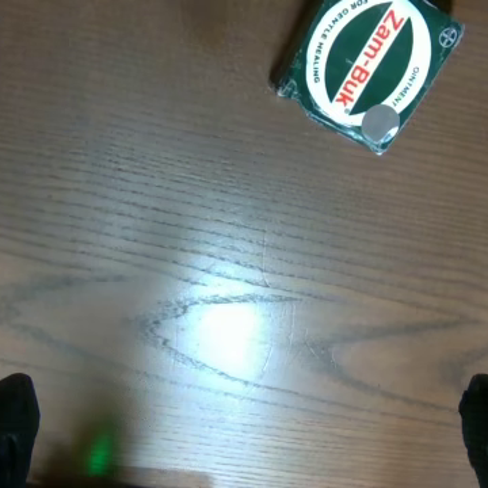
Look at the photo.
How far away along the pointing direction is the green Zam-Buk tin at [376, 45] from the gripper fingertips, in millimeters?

134mm

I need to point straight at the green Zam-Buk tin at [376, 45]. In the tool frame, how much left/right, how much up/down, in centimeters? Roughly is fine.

6cm to the right, 7cm up

